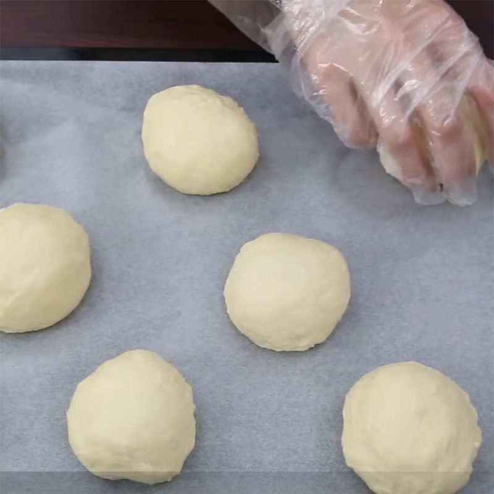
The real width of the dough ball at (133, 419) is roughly 2.5 in.
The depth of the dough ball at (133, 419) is 20.7 in.
